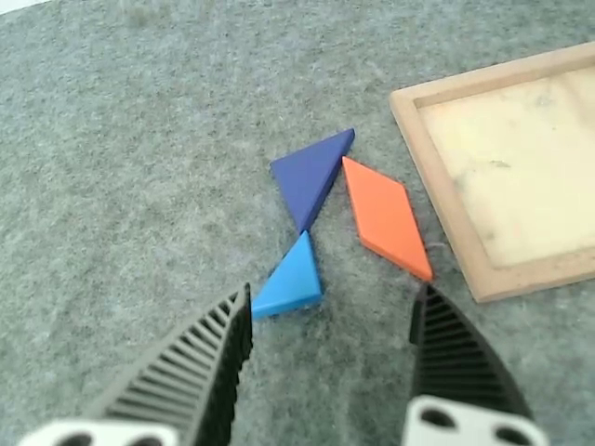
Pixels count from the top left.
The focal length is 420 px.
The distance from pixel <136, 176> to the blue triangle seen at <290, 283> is 12 cm.
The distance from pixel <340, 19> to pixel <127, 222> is 19 cm.
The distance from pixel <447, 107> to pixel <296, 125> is 8 cm.
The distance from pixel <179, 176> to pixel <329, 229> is 9 cm.
